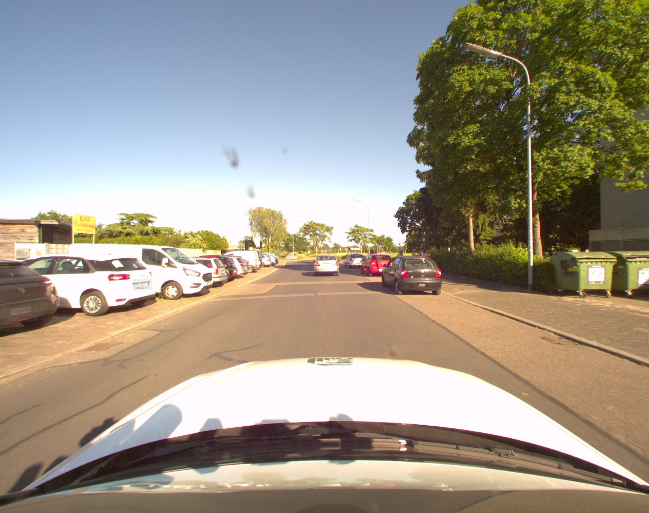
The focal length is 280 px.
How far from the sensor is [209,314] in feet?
25.6

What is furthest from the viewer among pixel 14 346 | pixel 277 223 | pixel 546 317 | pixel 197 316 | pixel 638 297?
pixel 277 223

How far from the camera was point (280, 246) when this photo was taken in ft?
245

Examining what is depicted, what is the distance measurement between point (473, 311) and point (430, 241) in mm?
32779

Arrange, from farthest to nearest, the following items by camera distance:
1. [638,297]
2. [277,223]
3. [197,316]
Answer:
[277,223], [638,297], [197,316]

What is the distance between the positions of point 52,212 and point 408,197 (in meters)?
49.6

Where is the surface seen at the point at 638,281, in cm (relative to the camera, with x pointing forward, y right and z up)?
(846, 961, -74)

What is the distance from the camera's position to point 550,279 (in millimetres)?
9600

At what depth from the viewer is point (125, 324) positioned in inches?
268

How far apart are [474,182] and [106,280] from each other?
18.9m

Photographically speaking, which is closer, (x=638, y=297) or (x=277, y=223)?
(x=638, y=297)

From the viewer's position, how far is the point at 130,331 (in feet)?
20.8

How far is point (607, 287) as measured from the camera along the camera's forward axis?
28.2 feet

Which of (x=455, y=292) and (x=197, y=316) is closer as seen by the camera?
(x=197, y=316)

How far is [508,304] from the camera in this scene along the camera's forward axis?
8.35m

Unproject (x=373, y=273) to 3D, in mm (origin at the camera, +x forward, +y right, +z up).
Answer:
(17886, 3157, -1079)

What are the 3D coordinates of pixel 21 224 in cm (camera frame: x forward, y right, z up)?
(1207, -1306, 136)

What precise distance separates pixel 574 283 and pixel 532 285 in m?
1.42

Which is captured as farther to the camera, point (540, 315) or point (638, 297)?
point (638, 297)

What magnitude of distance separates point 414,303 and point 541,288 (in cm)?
507

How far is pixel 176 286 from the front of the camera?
10118 mm

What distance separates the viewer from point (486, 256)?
13404mm

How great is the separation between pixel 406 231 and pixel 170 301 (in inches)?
1958
